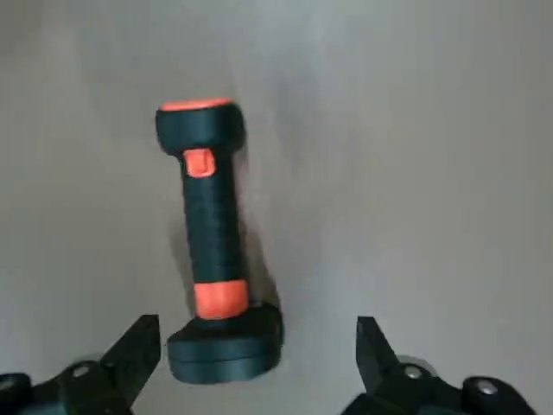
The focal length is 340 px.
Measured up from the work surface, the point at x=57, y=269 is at 0.0 inches.
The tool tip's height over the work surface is 4.2 inches.
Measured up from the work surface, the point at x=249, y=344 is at 2.6 inches.
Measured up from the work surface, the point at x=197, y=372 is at 2.9 inches.
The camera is 9.8 inches above the work surface.
